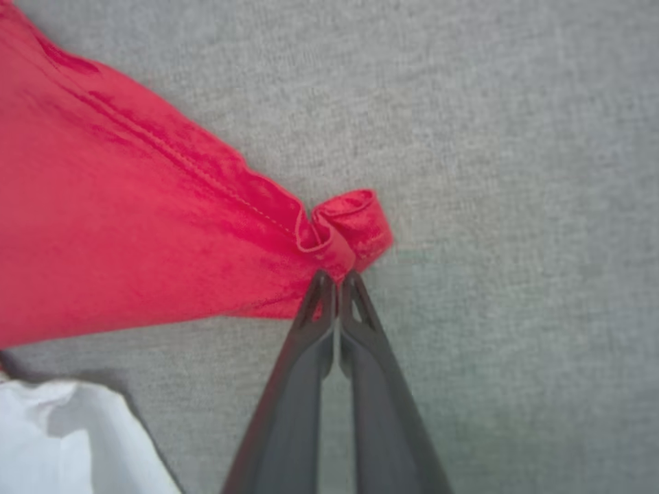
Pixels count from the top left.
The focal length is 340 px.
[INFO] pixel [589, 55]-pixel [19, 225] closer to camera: Pixel [589, 55].
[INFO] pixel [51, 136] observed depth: 11 cm.
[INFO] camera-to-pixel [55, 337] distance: 12 cm.
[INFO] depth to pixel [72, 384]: 11 cm.
